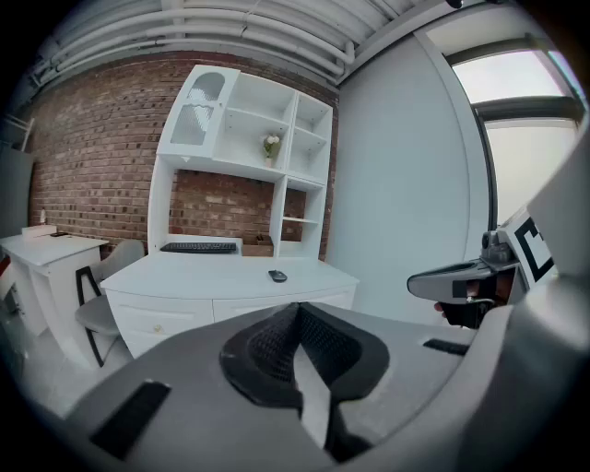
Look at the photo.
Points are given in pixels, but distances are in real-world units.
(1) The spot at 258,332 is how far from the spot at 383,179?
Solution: Roughly 114.1 centimeters.
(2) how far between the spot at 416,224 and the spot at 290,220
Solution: That's roughly 90.8 centimeters.
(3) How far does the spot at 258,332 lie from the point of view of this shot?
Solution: It's roughly 6.2 centimeters from the lens.
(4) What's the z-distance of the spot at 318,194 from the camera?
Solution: About 94.9 centimeters from the camera.
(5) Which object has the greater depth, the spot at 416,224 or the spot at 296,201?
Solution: The farther one is the spot at 296,201.
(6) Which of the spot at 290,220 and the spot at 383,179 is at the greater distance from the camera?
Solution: Probably the spot at 290,220.
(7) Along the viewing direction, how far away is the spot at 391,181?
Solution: 82.8 centimeters, roughly.
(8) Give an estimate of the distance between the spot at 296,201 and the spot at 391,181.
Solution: Close to 74.9 centimeters.
